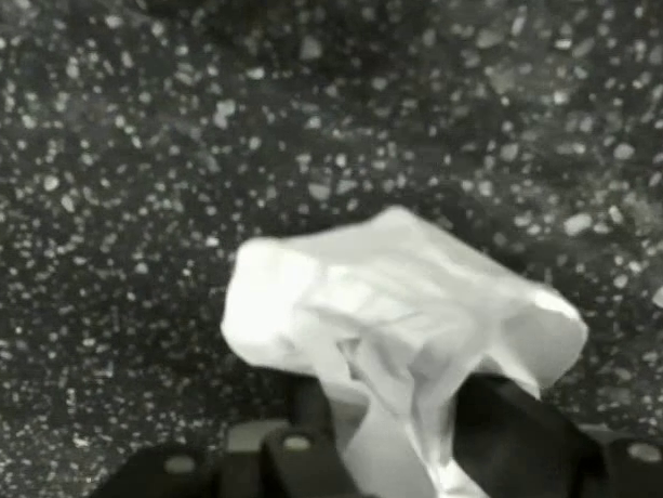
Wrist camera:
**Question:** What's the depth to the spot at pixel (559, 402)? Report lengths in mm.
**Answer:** Approx. 171 mm

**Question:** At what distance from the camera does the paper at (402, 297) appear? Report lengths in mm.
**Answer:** Approx. 151 mm

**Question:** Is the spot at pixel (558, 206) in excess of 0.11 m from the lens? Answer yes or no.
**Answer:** Yes

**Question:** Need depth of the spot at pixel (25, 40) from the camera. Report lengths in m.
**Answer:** Approx. 0.132 m

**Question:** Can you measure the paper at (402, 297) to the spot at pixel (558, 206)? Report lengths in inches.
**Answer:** Approx. 1.2 in

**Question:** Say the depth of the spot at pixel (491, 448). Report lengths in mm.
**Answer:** Approx. 151 mm

